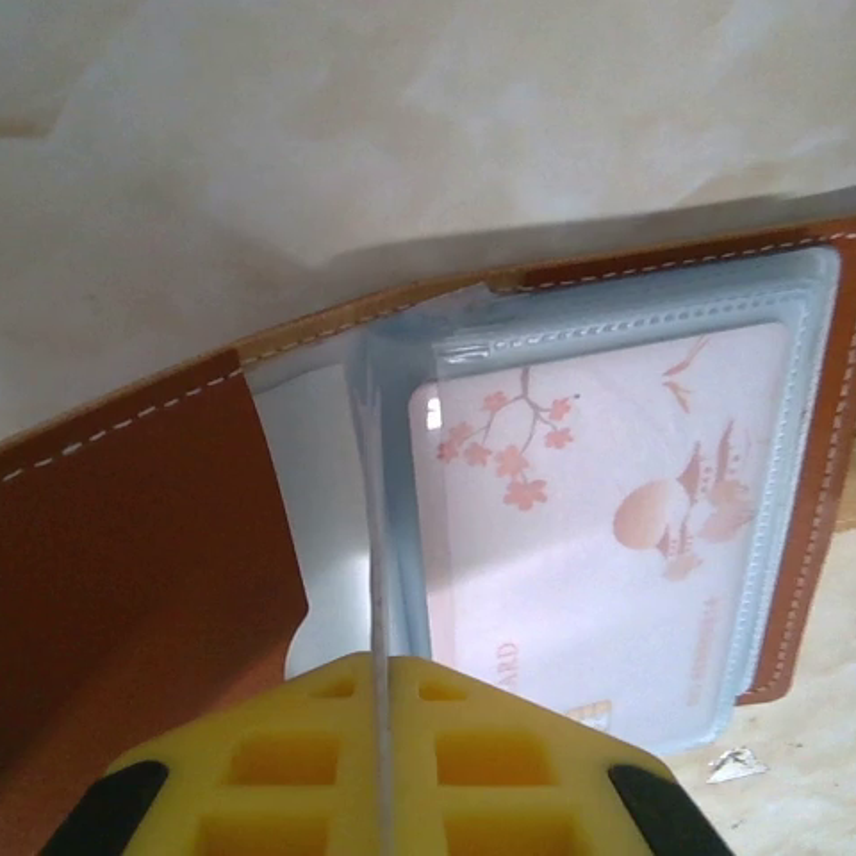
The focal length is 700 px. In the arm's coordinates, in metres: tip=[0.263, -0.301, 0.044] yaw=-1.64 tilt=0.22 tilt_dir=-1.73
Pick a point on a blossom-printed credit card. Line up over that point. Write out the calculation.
Blossom-printed credit card: pixel (591, 485)
Spot straight below the gripper: (366, 610)
Offset right in the picture ≈ 0.033 m
Offset up in the picture ≈ 0.020 m
Picture right, in the arm's axes = (cos(yaw), sin(yaw)) = (cos(-1.64), sin(-1.64)) = (-0.069, -0.998)
Picture up, in the arm's axes = (-sin(yaw), cos(yaw)) = (0.998, -0.069)
Move = offset right × picture right + offset up × picture up = 0.033 × (-0.069, -0.998) + 0.020 × (0.998, -0.069) = (0.018, -0.034) m
New position = tip + move = (0.263, -0.301) + (0.018, -0.034) = (0.281, -0.335) m
Length of the move = √(0.018² + (-0.034)²) = 0.038 m
Already lined up (within 0.02 m)? 0.038 ≥ 0.02, so no
